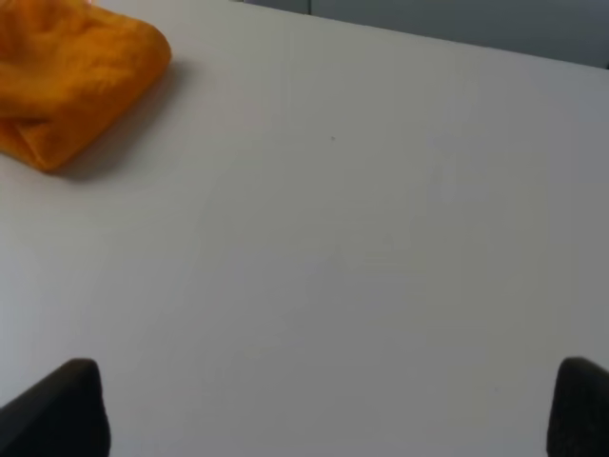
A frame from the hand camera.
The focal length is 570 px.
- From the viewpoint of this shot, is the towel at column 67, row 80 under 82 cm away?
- Yes
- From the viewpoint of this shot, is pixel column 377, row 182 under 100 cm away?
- Yes
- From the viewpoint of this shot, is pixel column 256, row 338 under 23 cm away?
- No
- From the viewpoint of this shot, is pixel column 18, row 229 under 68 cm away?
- Yes
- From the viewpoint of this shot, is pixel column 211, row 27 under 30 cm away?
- No
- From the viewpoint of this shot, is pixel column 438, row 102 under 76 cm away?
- Yes
